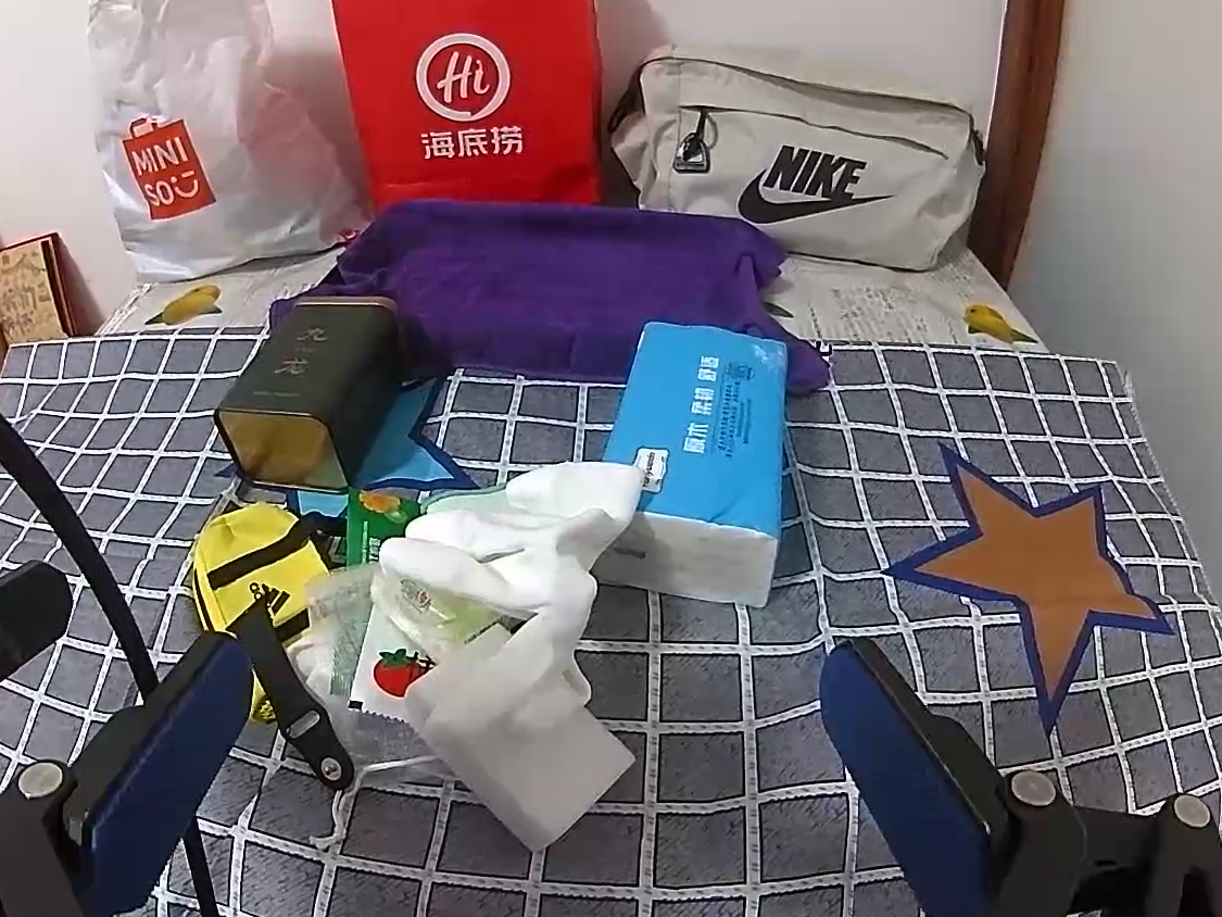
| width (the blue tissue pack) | 85 mm |
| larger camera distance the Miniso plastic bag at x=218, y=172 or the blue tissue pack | the Miniso plastic bag |
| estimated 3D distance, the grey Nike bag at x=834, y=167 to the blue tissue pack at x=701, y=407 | 347 mm |
